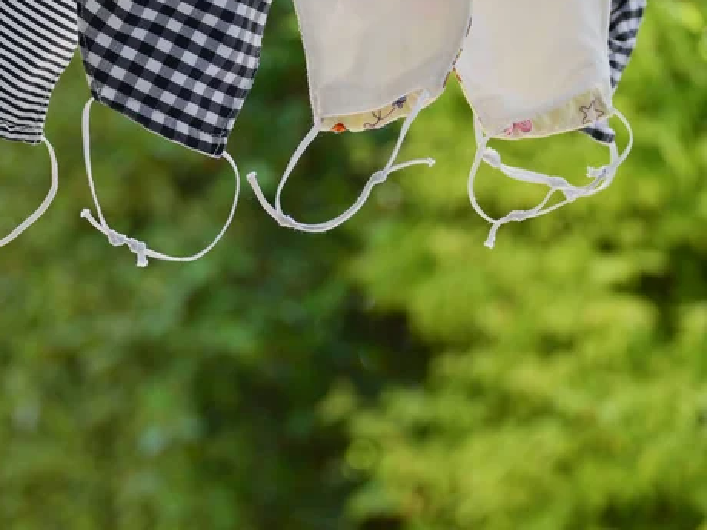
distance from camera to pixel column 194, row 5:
872 millimeters.
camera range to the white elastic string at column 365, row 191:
885 millimeters.
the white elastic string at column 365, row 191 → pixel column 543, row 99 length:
108 millimeters.
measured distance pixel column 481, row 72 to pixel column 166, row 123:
171 millimeters.
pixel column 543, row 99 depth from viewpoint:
902 millimeters.
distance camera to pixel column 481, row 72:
905 millimeters.
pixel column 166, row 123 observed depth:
877 millimeters.
